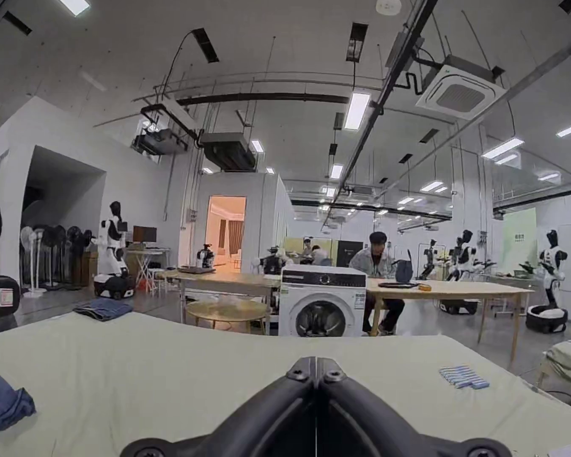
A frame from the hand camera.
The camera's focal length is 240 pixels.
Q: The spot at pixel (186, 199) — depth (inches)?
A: 249.9 inches
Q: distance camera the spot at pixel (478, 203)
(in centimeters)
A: 539.8 centimeters
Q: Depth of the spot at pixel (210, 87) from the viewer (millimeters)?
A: 5922 millimeters
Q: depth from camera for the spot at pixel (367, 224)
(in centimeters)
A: 897.1 centimeters
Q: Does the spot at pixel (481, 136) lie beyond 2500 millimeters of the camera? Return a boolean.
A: true
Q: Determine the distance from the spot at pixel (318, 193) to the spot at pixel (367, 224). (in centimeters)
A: 233.1 centimeters
